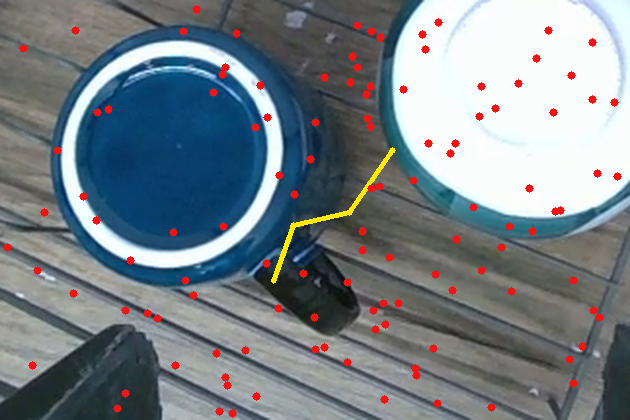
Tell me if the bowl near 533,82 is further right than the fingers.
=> yes
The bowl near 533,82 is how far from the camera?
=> Roughly 0.25 m.
